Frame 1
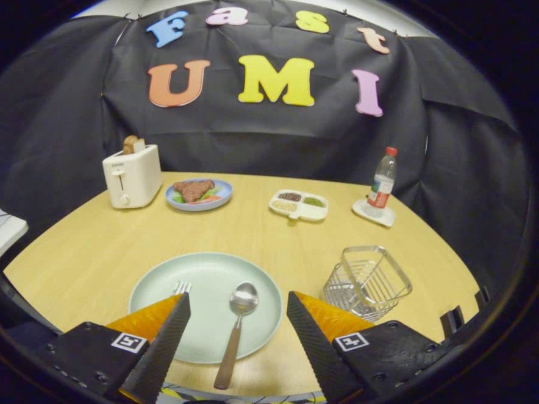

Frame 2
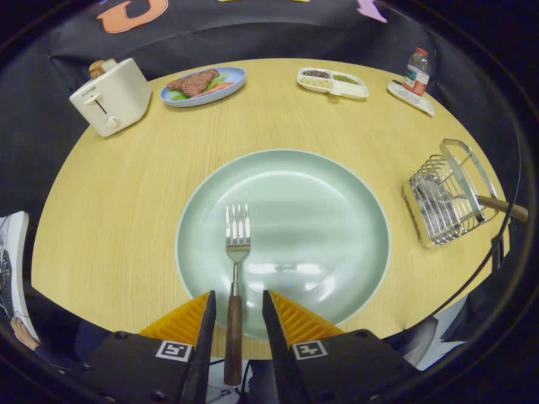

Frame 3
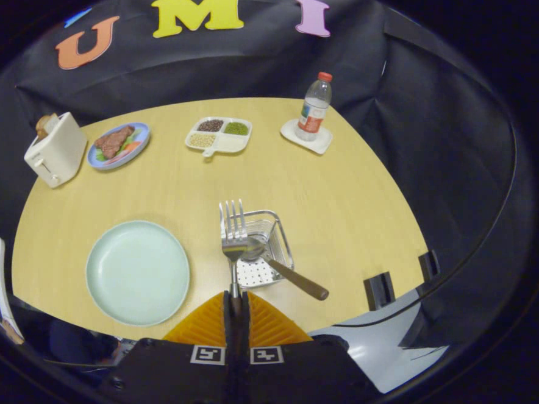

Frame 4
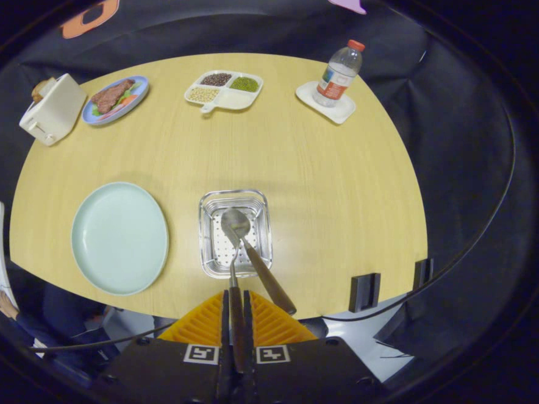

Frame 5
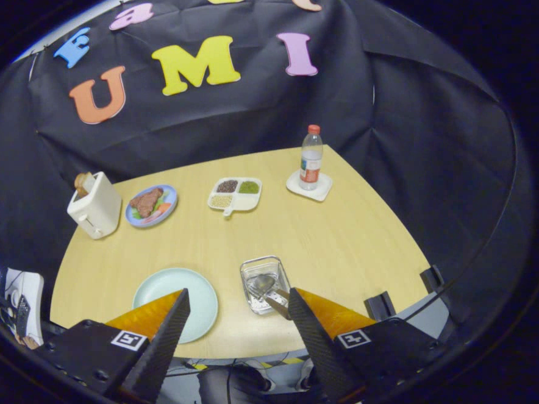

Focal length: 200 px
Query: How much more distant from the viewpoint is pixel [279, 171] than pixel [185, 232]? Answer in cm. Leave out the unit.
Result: 21.3
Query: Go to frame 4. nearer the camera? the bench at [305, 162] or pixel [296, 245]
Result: pixel [296, 245]
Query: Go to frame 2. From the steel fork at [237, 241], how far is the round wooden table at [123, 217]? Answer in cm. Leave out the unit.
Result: 16.5
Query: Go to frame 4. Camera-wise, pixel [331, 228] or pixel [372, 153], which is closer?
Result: pixel [331, 228]
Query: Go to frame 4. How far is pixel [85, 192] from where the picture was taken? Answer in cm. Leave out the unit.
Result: 26.1
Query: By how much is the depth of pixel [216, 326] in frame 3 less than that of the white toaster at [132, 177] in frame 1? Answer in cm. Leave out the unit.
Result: 31.1
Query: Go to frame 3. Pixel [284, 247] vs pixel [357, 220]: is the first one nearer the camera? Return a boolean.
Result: true
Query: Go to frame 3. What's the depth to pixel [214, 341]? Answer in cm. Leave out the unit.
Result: 7.0
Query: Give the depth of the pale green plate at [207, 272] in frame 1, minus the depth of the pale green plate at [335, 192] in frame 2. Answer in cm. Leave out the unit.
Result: 6.5
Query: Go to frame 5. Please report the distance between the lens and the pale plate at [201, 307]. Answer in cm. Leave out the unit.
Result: 32.3
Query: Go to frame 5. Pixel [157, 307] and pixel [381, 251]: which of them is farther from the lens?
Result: pixel [381, 251]
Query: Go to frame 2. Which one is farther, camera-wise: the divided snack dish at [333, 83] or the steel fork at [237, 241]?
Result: divided snack dish
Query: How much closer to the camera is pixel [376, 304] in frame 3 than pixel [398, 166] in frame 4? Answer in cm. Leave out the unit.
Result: 12.0
